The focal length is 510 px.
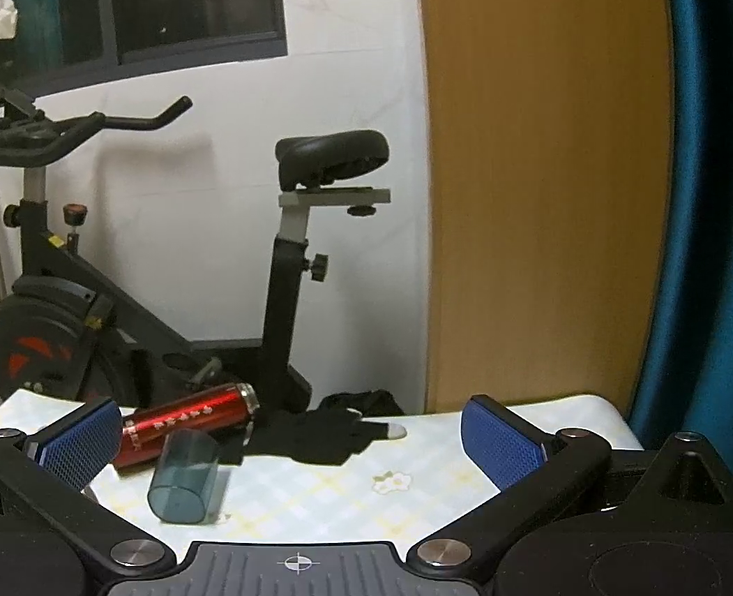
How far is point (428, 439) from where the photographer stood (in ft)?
2.023

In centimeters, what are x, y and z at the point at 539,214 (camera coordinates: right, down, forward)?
(20.3, -9.4, 57.6)

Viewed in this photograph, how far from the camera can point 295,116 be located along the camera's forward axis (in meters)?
1.117

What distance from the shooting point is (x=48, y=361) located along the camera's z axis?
1.047 metres

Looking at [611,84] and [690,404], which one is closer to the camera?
[611,84]

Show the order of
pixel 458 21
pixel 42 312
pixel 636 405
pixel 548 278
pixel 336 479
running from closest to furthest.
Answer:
pixel 458 21, pixel 336 479, pixel 548 278, pixel 636 405, pixel 42 312

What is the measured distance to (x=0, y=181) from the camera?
3.840 feet

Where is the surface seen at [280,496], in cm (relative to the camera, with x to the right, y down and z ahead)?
(-8.9, 21.9, 53.5)

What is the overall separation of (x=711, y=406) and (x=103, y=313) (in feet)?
3.577

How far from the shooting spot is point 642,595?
4.7cm

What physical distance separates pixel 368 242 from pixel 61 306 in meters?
0.726

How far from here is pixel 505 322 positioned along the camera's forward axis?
63.4 centimetres

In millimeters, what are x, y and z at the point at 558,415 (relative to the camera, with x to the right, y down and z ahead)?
(252, 152, 632)

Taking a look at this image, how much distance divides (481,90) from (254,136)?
2.418ft

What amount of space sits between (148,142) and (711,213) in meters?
1.164

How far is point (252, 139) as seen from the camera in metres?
1.137

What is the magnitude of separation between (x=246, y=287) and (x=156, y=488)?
0.842 m

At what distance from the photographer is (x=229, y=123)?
1.121m

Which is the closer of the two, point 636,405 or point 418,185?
point 636,405

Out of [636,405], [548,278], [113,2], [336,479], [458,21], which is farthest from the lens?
[113,2]

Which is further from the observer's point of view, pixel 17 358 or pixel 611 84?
pixel 17 358

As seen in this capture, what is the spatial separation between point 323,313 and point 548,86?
2.935 feet

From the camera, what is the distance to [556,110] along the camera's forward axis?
0.525 m
